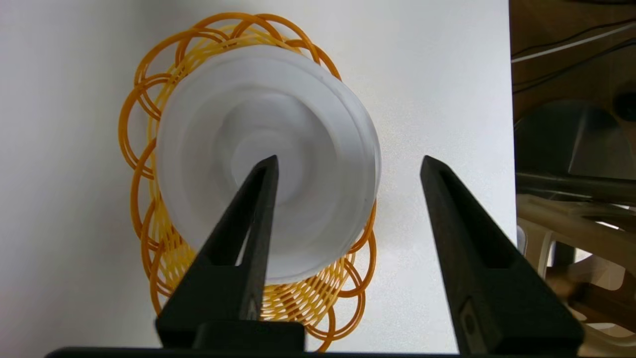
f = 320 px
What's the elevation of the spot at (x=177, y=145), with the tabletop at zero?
6.6 cm
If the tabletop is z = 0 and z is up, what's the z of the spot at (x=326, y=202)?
7.8 cm
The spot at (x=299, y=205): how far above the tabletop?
7.1 cm
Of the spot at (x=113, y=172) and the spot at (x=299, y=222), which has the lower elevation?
the spot at (x=113, y=172)
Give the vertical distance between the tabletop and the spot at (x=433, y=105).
0.0 cm
